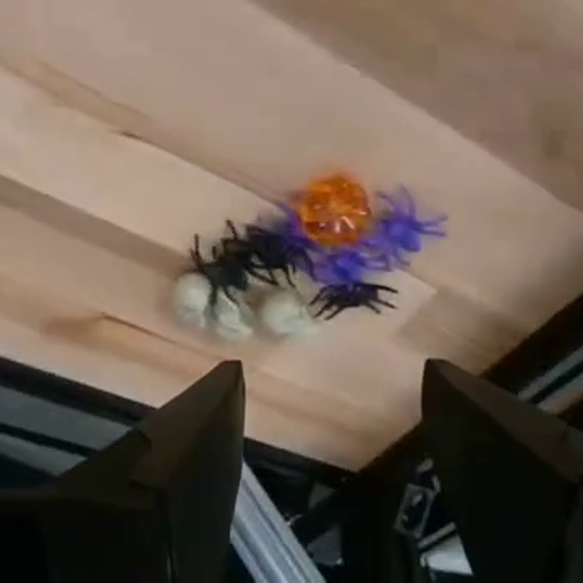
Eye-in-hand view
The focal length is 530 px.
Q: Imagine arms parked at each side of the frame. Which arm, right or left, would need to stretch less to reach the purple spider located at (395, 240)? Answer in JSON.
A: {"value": "right"}
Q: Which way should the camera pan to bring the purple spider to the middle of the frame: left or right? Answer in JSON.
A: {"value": "right"}
